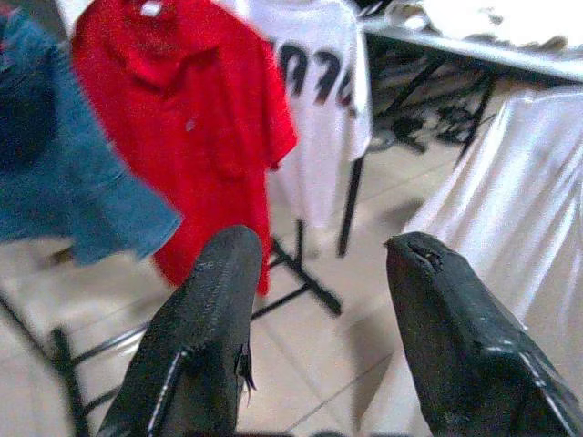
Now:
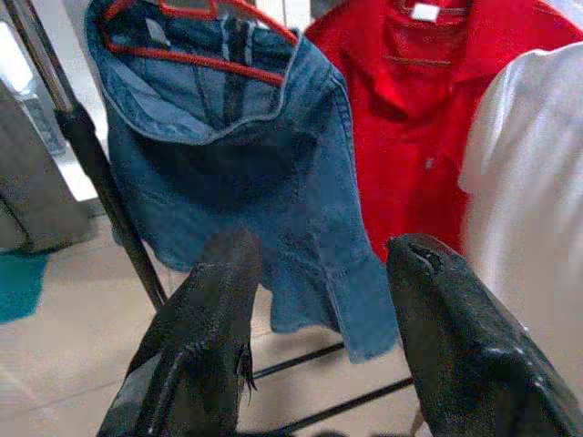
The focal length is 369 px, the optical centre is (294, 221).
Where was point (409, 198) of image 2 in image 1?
[183, 155]
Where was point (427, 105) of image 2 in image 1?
[170, 78]
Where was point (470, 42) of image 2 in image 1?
[182, 30]
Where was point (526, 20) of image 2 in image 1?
[212, 15]
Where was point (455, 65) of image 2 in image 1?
[177, 45]
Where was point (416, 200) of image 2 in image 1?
[189, 156]
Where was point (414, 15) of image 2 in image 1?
[143, 12]
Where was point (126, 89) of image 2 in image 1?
out of view
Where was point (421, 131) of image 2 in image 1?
[174, 99]
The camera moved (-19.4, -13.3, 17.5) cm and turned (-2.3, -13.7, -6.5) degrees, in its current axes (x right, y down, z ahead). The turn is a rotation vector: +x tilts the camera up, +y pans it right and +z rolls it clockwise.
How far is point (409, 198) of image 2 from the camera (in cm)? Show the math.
Same point in image 1: (183, 155)
Lens distortion: small
Corrected for the turn = (183, 155) rotated by (2.3, 13.7, 6.5) degrees = (282, 136)
Shift in x = 282 − 409 = -127 px
Pixels from centre = 282 − 294 = -12 px
Depth = (focal length × move right − pixels from centre × move ahead) ÷ shift = (369 × (-19.4) − (-12) × 17.5) ÷ (-127) = (-7158.6 − (-210)) ÷ (-127) = -6948.6 ÷ (-127) = 54.7 cm
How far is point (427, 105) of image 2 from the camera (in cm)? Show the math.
Same point in image 1: (170, 78)
Lens distortion: small
Corrected for the turn = (170, 78) rotated by (2.3, 13.7, 6.5) degrees = (278, 60)
Shift in x = 278 − 427 = -149 px
Pixels from centre = 278 − 294 = -16 px
Depth = (focal length × move right − pixels from centre × move ahead) ÷ shift = (369 × (-19.4) − (-16) × 17.5) ÷ (-149) = (-7158.6 − (-280)) ÷ (-149) = -6878.6 ÷ (-149) = 46.2 cm
